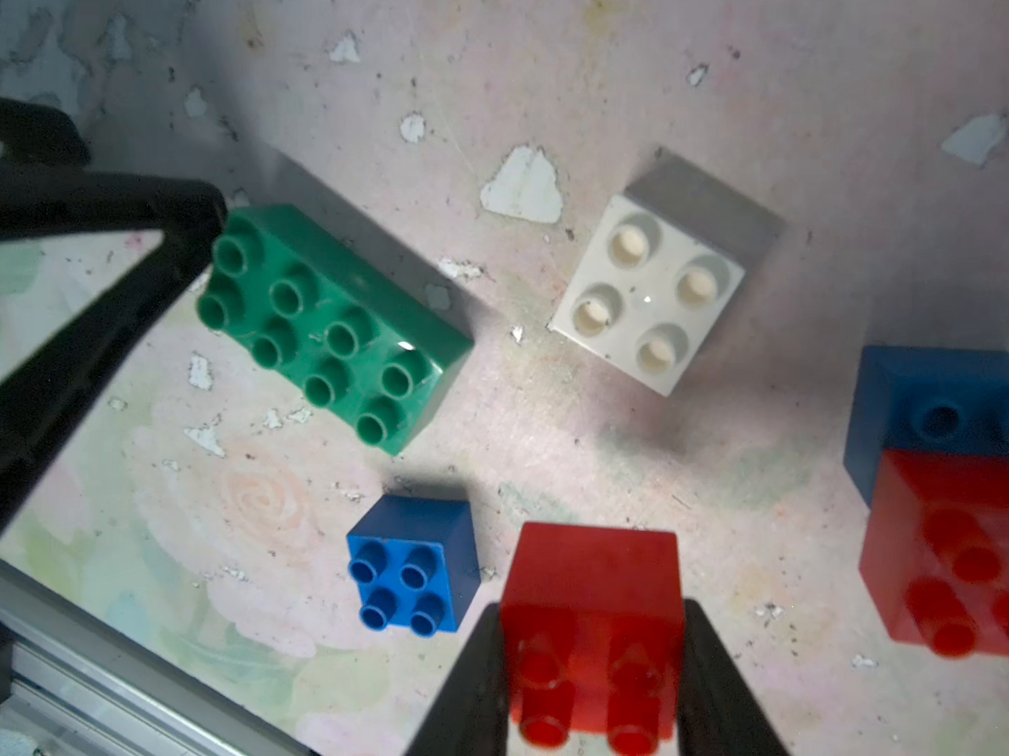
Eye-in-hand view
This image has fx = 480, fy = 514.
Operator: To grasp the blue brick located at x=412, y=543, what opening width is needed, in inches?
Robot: approximately 1.5 inches
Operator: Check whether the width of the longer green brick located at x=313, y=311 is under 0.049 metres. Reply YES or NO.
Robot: YES
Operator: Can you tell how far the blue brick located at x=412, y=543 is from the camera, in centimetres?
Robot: approximately 14.0 centimetres
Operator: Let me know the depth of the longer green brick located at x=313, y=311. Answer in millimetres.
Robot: approximately 122 millimetres
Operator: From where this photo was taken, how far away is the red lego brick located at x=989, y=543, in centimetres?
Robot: approximately 8.4 centimetres
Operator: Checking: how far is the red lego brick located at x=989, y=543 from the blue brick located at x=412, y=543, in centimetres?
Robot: approximately 13.5 centimetres
